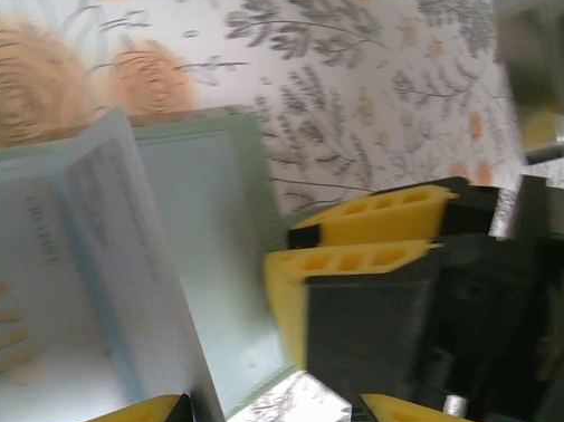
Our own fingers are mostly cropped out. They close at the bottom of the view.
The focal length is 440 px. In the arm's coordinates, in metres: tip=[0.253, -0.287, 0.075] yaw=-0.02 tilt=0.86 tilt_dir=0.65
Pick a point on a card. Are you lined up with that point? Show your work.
Card: pixel (5, 322)
Going straight down, the gripper lands at: (141, 368)
Error right in the picture: about -0.041 m
Error up in the picture: about 0.019 m
Picture right, in the arm's axes = (cos(yaw), sin(yaw)) = (cos(-0.02), sin(-0.02)) = (1.000, -0.020)
Picture up, in the arm's axes = (-sin(yaw), cos(yaw)) = (0.020, 1.000)
Move = error right * picture right + error up * picture up = -0.041 * (1.000, -0.020) + 0.019 * (0.020, 1.000) = (-0.041, 0.020) m
Target = tip + move = (0.253, -0.287) + (-0.041, 0.020) = (0.212, -0.267) m
Length of the move = sqrt((-0.041)^2 + 0.020^2) = 0.046 m
Lined up (within 0.02 m)? 0.046 >= 0.02, so no
